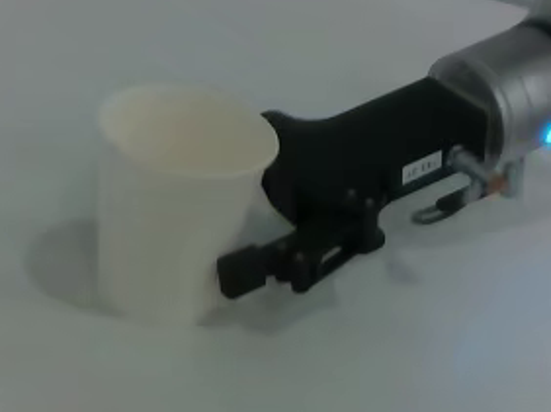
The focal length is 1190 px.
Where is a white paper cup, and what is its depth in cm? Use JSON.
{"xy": [165, 213], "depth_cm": 45.8}
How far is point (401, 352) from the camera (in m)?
0.511
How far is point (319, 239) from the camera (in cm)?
48.7
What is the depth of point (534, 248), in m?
0.598
